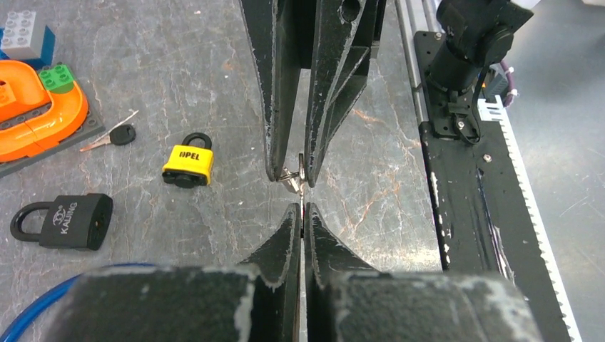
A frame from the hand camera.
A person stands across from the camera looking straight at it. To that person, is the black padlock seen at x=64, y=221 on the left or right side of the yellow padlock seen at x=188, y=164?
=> Right.
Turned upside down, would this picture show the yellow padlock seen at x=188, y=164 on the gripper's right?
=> Yes.
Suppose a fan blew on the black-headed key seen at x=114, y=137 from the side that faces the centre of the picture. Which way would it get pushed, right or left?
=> Left.
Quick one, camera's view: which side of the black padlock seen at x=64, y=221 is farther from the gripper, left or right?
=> Left.
